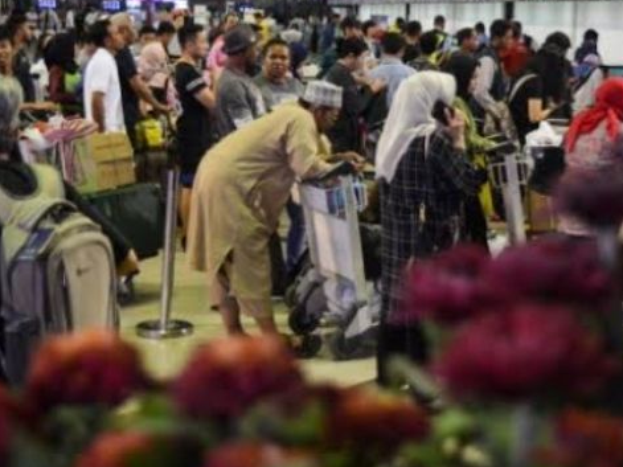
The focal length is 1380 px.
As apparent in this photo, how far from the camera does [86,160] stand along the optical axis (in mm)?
7747

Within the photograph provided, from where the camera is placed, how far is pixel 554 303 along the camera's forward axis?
111cm

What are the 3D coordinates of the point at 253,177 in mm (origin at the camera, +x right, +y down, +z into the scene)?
(-275, -262, 6553)

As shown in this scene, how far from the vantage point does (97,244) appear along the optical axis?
329 cm

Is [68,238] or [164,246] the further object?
[164,246]

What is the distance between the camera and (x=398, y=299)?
5.81 m

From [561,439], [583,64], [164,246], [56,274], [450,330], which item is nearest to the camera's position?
[561,439]

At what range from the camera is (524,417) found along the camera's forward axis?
1026mm

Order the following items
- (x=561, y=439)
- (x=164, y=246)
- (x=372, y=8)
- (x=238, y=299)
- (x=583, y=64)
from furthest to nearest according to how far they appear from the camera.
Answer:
(x=372, y=8) > (x=583, y=64) > (x=164, y=246) > (x=238, y=299) > (x=561, y=439)

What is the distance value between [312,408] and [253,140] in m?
5.43

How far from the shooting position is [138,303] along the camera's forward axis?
865 centimetres

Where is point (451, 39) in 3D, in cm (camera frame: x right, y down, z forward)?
(170, -236, 1676)

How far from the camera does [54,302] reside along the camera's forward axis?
10.4ft

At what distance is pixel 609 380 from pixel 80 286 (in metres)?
2.21

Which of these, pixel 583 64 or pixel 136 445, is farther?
pixel 583 64

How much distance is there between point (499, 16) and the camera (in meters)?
24.2

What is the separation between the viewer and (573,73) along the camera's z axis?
13392 mm

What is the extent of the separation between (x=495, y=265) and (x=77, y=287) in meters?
2.18

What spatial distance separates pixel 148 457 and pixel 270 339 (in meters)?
0.23

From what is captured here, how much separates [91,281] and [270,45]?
18.3 ft

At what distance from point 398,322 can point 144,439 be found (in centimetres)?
478

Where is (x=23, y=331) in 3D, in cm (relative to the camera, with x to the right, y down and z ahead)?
(-66, 22, 318)

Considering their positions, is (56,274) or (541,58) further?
(541,58)
